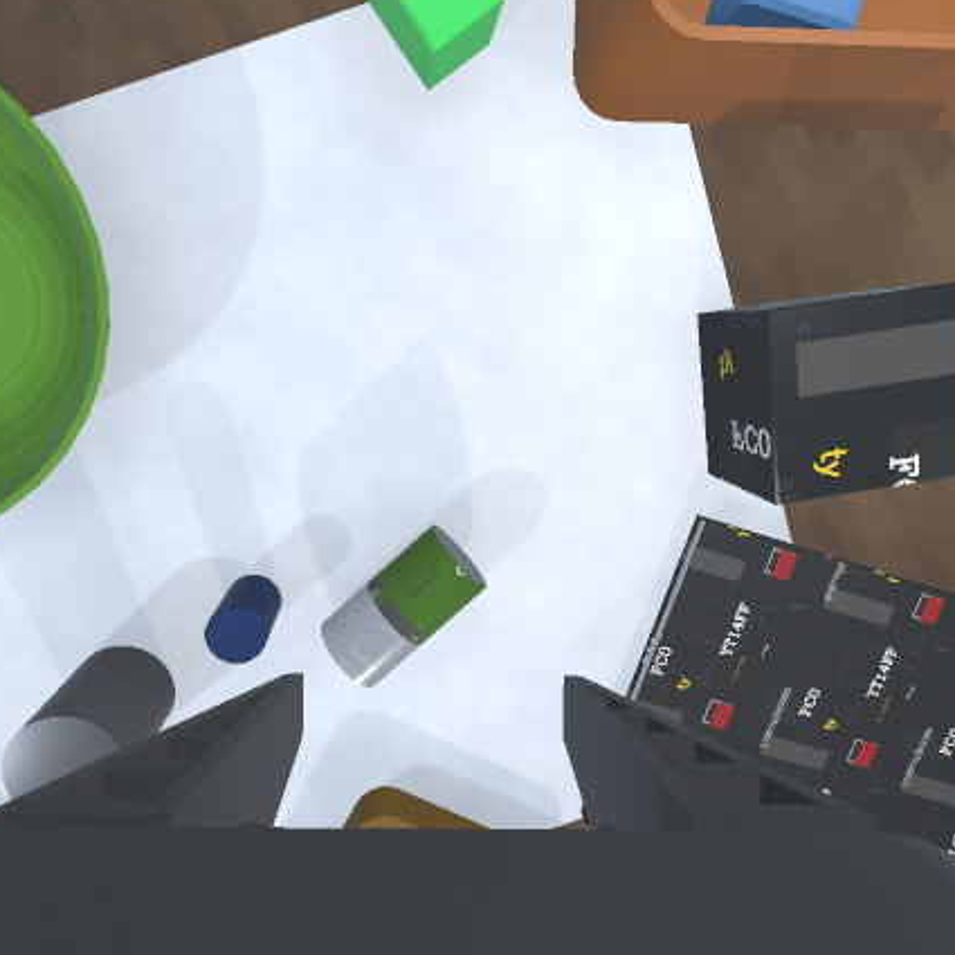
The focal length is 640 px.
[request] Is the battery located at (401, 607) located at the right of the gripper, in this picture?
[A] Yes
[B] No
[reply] [B]
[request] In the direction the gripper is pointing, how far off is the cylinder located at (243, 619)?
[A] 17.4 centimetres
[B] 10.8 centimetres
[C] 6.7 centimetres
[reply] [B]
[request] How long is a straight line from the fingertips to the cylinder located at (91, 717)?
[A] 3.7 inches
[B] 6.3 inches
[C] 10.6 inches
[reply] [B]
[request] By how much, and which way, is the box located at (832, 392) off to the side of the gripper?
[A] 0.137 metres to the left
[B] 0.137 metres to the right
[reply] [B]
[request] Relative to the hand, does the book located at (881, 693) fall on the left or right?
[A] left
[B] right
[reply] [B]
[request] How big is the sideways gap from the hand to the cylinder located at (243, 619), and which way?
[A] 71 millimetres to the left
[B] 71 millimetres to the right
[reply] [A]
